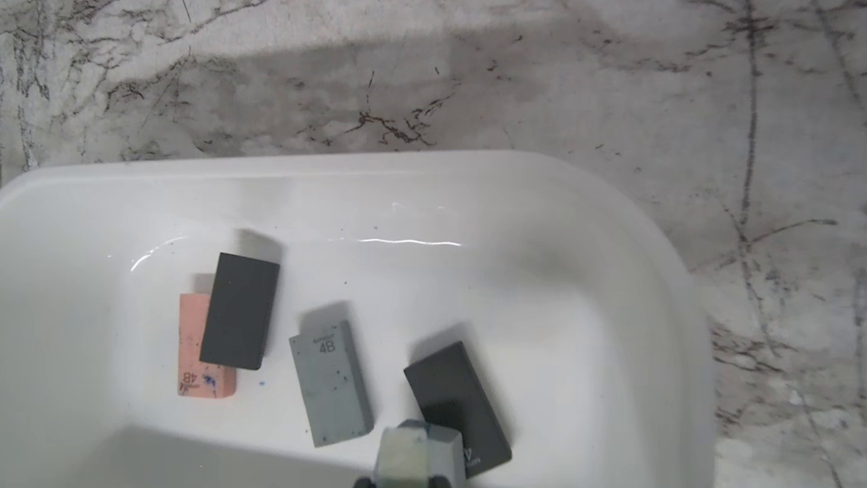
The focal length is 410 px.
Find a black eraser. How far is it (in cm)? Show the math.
Position in the image: (244, 277)
Edges: (208, 306), (270, 317)
Size in pixels = √((270 - 208)² + (317 - 306)²) = 63 px
Actual size ≈ 2.6 cm
Distance = focal length · actual size / size in pixels = 410 · 2.6 / 63 = 16.9 cm
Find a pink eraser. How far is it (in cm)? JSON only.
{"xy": [204, 380], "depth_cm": 18.8}
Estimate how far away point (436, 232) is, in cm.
16.7
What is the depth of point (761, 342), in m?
0.14
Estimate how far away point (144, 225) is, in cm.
18.7
